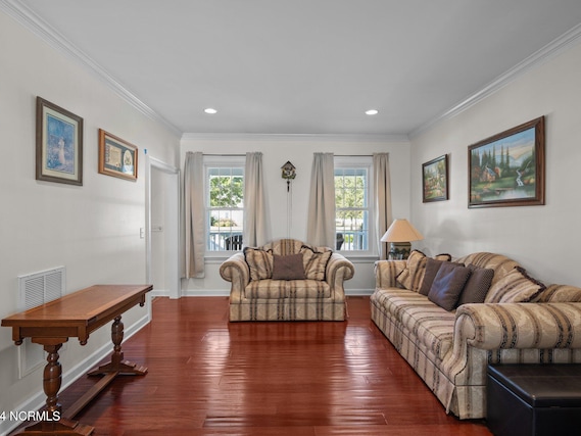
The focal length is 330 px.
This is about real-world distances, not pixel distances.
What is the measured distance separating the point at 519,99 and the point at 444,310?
200 centimetres

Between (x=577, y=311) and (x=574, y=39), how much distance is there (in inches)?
74.8

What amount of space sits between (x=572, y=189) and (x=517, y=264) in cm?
76

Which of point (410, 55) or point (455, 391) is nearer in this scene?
point (455, 391)

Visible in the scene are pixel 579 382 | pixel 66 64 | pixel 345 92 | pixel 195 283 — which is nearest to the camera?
pixel 579 382

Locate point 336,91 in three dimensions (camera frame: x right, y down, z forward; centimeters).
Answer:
(49, -134, 347)

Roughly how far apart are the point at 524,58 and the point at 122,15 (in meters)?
3.10

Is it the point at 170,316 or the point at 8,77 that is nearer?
the point at 8,77

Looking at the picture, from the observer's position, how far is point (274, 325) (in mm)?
4019

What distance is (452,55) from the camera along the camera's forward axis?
268 cm

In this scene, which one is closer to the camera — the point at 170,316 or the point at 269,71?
the point at 269,71

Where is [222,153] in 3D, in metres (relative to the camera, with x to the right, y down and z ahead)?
(-1.11, -1.04, 5.36)

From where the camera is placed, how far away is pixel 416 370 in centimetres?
273

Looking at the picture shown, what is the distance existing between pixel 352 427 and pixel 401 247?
293 centimetres

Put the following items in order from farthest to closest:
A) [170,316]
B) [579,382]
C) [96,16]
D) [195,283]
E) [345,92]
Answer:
1. [195,283]
2. [170,316]
3. [345,92]
4. [96,16]
5. [579,382]

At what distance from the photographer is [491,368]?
201 centimetres

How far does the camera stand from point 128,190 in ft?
12.0

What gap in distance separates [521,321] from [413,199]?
3.57m

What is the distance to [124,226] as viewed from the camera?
3541 millimetres

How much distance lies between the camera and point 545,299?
2336 millimetres

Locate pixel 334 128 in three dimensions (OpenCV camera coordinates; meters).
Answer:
(0.66, -1.34, 4.90)

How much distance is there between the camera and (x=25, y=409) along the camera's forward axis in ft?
7.13

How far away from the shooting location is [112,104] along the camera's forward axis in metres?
3.31
